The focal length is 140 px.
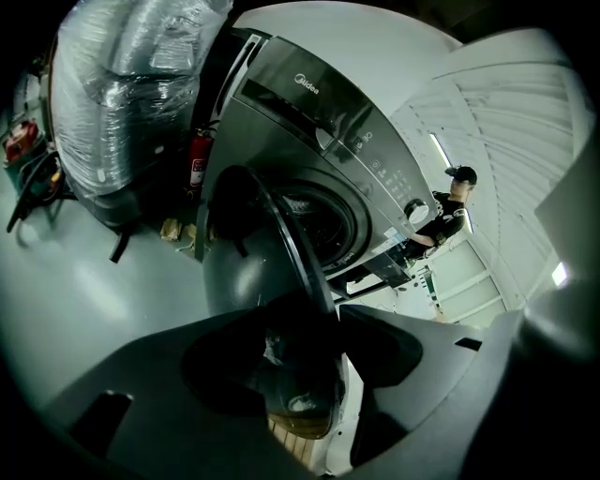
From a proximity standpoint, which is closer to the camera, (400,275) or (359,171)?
(359,171)

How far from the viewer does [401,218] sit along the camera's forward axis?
0.337m

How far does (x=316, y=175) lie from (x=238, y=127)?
177 mm

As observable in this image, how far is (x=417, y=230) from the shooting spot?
0.376 metres

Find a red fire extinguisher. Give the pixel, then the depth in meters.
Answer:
(197,169), 0.615 meters

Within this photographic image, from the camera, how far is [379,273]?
0.772 m

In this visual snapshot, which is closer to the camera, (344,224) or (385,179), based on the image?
(385,179)

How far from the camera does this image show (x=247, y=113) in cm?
19.2

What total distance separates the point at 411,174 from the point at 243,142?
351 mm

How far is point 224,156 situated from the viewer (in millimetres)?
249

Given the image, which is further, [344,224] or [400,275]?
[400,275]

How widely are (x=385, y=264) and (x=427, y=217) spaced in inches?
17.65

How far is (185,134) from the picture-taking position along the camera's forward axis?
52.5cm

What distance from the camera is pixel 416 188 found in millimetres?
269

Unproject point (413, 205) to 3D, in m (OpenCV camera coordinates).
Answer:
(0.285, -0.085, 0.300)

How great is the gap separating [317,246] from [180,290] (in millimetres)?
660

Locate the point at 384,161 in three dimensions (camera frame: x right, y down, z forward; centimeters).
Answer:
(16.3, -15.2, 23.4)

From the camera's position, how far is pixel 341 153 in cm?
23.3
